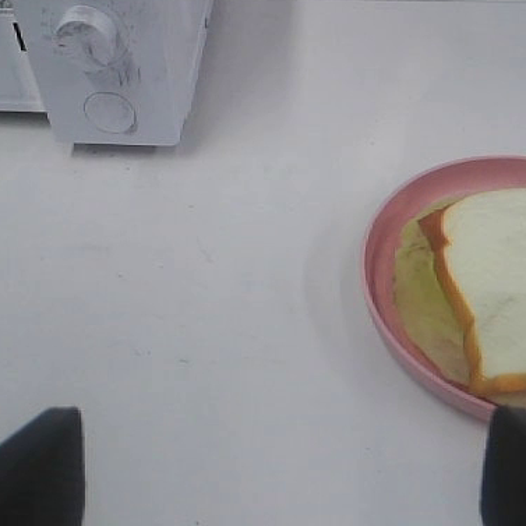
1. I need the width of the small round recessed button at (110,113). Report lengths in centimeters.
3.6 centimeters
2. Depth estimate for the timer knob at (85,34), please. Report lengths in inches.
17.0 inches
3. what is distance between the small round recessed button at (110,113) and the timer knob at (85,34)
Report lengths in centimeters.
7.4 centimeters
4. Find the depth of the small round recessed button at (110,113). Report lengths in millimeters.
497 millimeters
